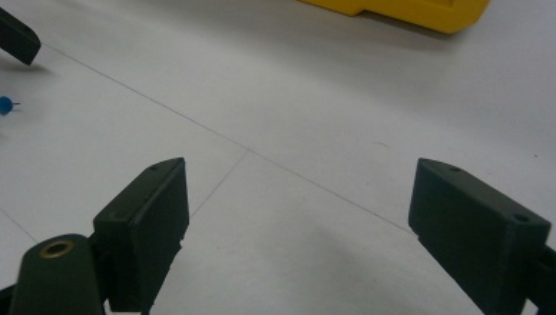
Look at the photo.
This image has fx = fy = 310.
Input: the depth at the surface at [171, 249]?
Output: 3 in
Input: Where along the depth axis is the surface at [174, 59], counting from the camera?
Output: 8 in
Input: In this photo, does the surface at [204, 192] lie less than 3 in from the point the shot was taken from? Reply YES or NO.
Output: NO
